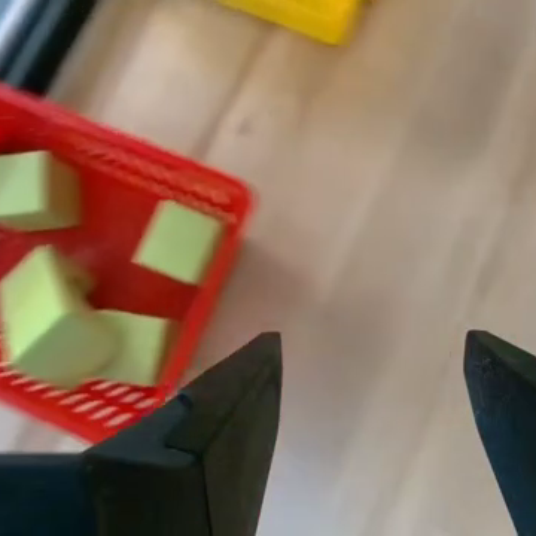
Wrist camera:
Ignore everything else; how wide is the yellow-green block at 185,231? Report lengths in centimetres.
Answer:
3.1 centimetres
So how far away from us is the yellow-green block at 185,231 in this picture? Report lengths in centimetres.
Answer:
21.3 centimetres
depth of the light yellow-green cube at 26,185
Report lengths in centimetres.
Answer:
21.7 centimetres
